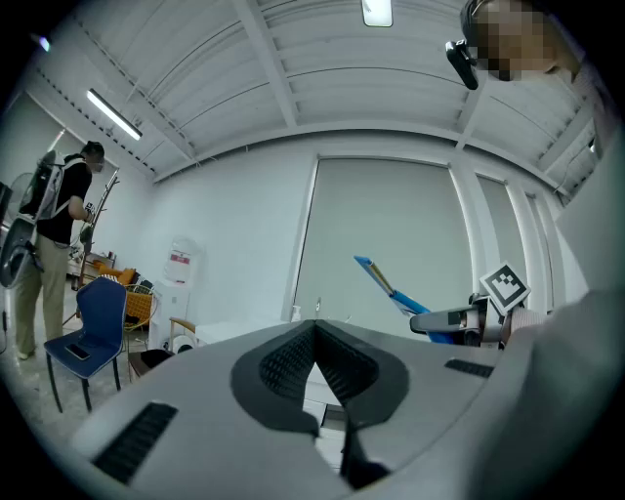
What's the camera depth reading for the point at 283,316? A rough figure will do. 1.0 meters
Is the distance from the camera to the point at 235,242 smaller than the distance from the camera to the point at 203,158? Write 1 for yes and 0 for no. 1
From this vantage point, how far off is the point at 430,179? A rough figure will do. 1.2 meters
